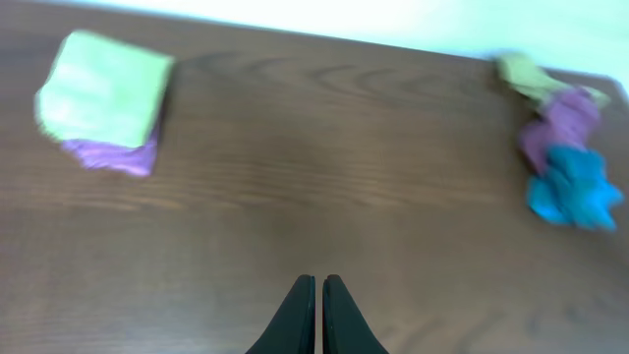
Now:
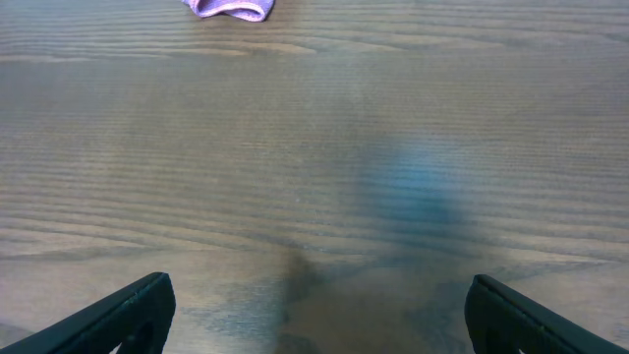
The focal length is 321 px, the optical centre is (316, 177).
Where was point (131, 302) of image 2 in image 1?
on the gripper
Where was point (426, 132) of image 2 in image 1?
[253, 270]
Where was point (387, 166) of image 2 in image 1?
[231, 295]
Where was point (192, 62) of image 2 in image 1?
[92, 216]
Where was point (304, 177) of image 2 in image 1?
[184, 307]
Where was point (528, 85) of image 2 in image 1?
[308, 234]
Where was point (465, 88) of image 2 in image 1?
[276, 237]
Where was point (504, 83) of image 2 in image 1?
[297, 233]
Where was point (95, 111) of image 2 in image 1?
[11, 266]
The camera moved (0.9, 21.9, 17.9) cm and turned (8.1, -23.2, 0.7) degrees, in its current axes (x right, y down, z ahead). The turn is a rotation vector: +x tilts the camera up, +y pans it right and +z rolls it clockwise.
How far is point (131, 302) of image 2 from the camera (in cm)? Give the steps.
Match in image 1: it moves with the camera, so can't triangulate
Depth by eye ≈ 7.5 cm
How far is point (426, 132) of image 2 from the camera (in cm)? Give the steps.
Match in image 1: (253, 270)
Lens distortion: small
With the camera's turn undone = (253, 270) rotated by (-8.1, 23.2, -0.7) degrees = (387, 323)
Parallax in y = 323 - 132 = 191 px
Pixels from centre = 323 - 177 = 146 px
Depth = (focal length * move down - pixels from centre * move ahead) / parallax = (321 * 21.9 - 146 * 17.9) / 191 = (7029.9 - 2613.4) / 191 = 4416.5 / 191 = 23.1 cm
